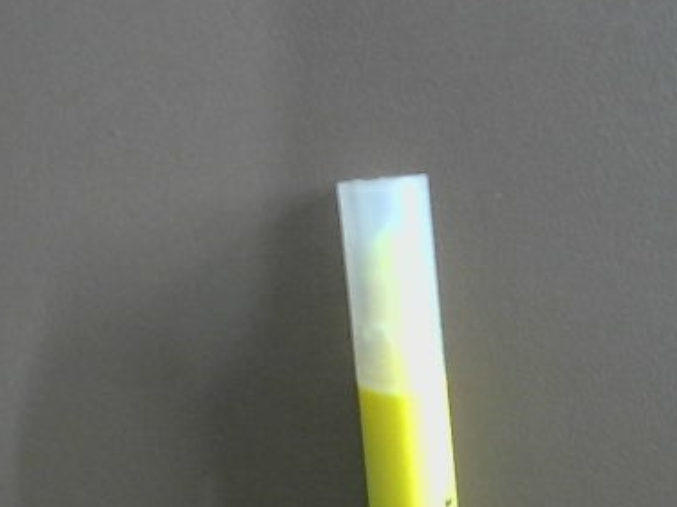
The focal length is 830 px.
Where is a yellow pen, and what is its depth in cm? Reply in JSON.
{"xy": [385, 213], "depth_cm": 14.2}
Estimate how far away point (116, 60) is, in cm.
14.9
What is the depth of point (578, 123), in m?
0.151
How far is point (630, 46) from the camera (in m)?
0.150
